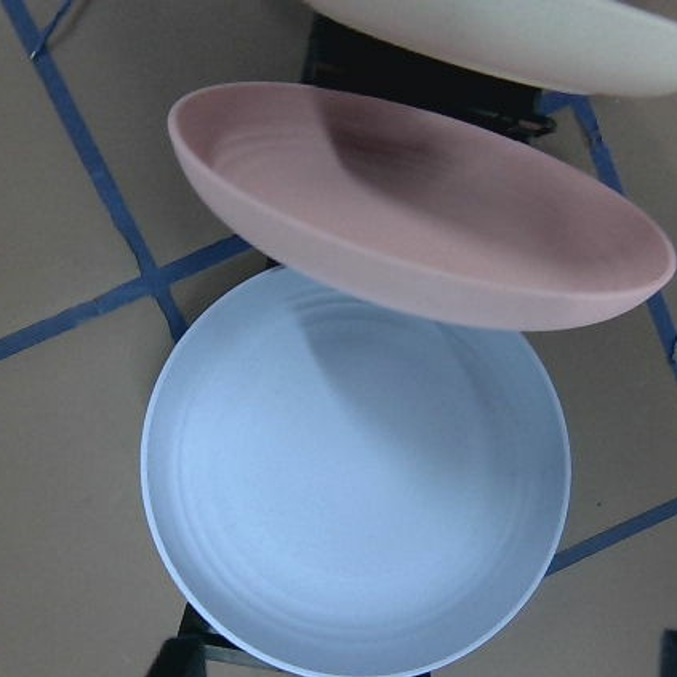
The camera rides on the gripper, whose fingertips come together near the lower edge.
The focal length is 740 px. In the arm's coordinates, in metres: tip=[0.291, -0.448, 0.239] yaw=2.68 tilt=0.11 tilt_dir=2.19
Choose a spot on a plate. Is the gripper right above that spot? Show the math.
Plate: pixel (356, 464)
Where the gripper would land: (348, 427)
Error right in the image ≈ 0.003 m
Error up in the image ≈ -0.020 m
Image right, in the arm's axes = (cos(yaw), sin(yaw)) = (cos(2.68), sin(2.68)) = (-0.895, 0.445)
Image up, in the arm's axes = (-sin(yaw), cos(yaw)) = (-0.445, -0.895)
Move = error right × image right + error up × image up = 0.003 × (-0.895, 0.445) + (-0.020) × (-0.445, -0.895) = (0.006, 0.019) m
Target = tip + move = (0.291, -0.448) + (0.006, 0.019) = (0.297, -0.429) m
Distance to move = √(0.006² + 0.019²) = 0.01992 m
Lined up (within 0.02 m)? 0.01992 < 0.02, so yes
